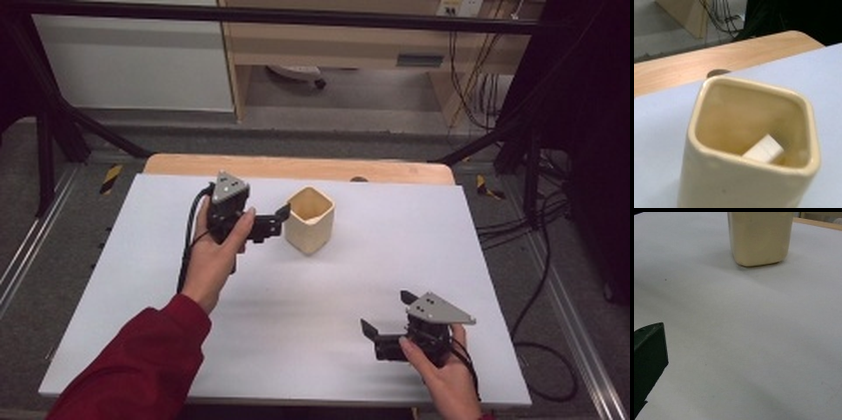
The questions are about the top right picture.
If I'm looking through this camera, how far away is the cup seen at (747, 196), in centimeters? 19 cm.
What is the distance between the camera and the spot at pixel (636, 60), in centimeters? 149 cm.
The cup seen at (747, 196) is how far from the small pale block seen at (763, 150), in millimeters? 61 mm.
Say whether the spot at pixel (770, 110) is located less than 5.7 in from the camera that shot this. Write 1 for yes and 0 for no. 0
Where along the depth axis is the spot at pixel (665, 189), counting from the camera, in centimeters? 27 cm.
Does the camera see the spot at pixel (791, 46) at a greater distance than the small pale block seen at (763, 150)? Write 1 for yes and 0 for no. 1
